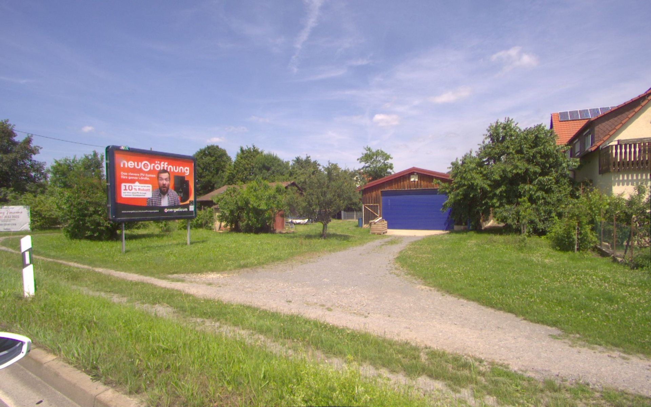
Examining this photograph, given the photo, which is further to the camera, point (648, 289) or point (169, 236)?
point (169, 236)

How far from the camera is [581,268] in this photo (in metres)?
9.35

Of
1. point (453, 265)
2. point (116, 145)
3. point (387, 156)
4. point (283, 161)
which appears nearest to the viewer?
point (453, 265)

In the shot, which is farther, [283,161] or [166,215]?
[283,161]

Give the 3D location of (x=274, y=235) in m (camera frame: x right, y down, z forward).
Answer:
(-3.12, 1.50, 20.15)

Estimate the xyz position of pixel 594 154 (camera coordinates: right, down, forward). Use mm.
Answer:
(14980, -2959, 18555)

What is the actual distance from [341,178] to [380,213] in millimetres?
10074

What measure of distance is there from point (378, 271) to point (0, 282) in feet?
28.8

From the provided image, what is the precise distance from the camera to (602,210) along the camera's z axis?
12.8 metres

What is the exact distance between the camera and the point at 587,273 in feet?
27.4

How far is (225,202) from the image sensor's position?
840 inches

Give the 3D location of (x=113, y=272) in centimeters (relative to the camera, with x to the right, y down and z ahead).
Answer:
(-629, 179, 986)

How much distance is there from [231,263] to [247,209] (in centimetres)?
1271

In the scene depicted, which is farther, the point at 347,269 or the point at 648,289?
the point at 347,269

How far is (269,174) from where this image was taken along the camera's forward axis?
170 ft

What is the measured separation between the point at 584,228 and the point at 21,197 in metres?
34.5

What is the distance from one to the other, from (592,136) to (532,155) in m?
4.95

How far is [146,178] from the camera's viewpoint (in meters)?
13.8

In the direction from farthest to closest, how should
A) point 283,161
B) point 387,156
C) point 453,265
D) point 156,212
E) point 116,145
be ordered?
point 387,156 → point 283,161 → point 156,212 → point 116,145 → point 453,265

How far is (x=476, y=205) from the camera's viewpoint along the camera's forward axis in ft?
69.6

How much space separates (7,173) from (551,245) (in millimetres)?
39028

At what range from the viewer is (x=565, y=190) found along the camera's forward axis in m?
18.0

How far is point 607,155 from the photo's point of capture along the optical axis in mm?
15471
